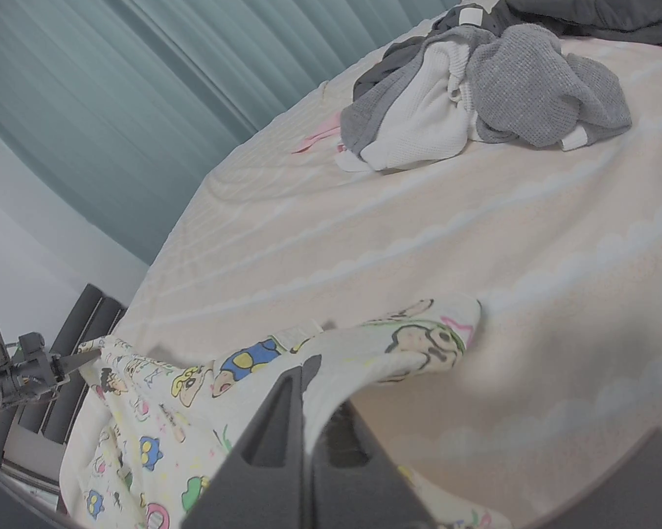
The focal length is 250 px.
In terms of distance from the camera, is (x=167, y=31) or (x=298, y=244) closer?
(x=298, y=244)

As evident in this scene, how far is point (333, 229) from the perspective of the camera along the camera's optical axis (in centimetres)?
28.4

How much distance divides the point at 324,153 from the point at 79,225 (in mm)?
2275

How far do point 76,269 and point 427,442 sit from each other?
93.57 inches

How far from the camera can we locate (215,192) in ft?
2.60

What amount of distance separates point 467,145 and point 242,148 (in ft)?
3.51

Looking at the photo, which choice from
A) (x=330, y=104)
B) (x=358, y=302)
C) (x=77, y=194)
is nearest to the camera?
(x=358, y=302)

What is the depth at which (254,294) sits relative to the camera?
302 mm

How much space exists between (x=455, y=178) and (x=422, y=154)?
0.149 feet

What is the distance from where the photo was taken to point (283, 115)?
0.94 metres

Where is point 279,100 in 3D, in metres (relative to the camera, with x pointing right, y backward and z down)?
(-0.254, -1.133, -0.849)

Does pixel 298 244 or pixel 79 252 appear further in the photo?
pixel 79 252

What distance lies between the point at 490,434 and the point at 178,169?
1.79 metres

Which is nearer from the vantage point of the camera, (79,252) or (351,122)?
(351,122)

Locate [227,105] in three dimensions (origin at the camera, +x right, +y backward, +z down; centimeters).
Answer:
(-53.7, -111.4, -84.6)

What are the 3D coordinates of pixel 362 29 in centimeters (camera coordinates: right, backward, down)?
(18.6, -90.8, -110.3)

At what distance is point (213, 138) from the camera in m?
1.25

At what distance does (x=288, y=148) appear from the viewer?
56.5 centimetres

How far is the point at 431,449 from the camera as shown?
12.1 cm

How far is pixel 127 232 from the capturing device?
167.5 centimetres

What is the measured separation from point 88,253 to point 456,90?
96.06 inches

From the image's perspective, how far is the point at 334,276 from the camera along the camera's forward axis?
0.800ft

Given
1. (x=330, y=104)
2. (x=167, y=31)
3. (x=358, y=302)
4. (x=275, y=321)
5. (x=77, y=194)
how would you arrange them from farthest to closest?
(x=77, y=194) > (x=167, y=31) > (x=330, y=104) > (x=275, y=321) > (x=358, y=302)
